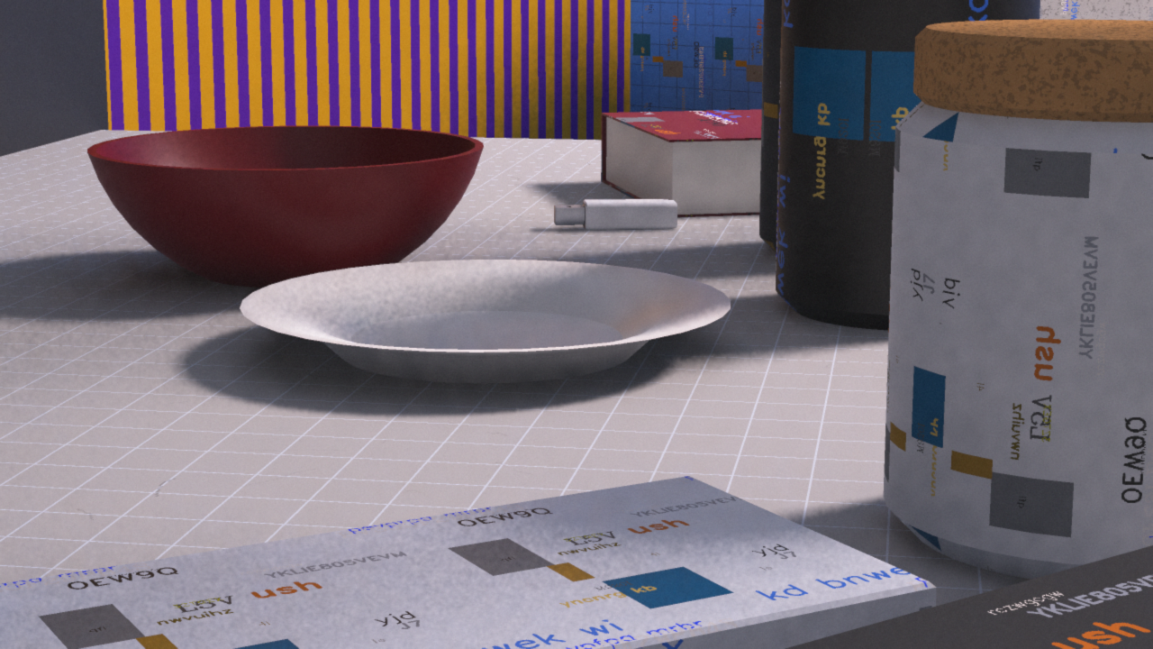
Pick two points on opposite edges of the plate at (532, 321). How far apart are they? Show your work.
True span: about 12.8 cm
Endpoints: (252, 321), (712, 321)
Span in the image = 712 - 252 = 460 px
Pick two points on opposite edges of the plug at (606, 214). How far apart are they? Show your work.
True span: about 5.0 cm
Endpoints: (554, 215), (676, 214)
Span in the image = sqrt((676 - 554)^2 + (215 - 214)^2) = 122 px
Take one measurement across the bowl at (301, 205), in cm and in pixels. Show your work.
True span: about 11.5 cm
Endpoints: (117, 209), (458, 203)
Span in the image = sqrt((458 - 117)^2 + (209 - 203)^2) = 341 px
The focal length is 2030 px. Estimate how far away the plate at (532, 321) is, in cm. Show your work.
Distance from the camera = focal length * true span / span in the image = 2030 * 12.8 / 460 = 56.5 cm
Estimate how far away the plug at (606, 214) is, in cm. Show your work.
Distance from the camera = focal length * true span / span in the image = 2030 * 5.0 / 122 = 83.2 cm
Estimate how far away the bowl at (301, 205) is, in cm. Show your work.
Distance from the camera = focal length * true span / span in the image = 2030 * 11.5 / 341 = 68.5 cm
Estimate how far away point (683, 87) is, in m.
4.48
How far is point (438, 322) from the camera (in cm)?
61.7
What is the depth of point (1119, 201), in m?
0.37
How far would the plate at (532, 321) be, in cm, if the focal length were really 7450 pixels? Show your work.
Distance from the camera = focal length * true span / span in the image = 7450 * 12.8 / 460 = 207.3 cm
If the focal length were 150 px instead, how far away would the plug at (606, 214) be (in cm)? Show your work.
Distance from the camera = focal length * true span / span in the image = 150 * 5.0 / 122 = 6.1 cm
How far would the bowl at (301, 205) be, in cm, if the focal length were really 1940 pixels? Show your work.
Distance from the camera = focal length * true span / span in the image = 1940 * 11.5 / 341 = 65.4 cm
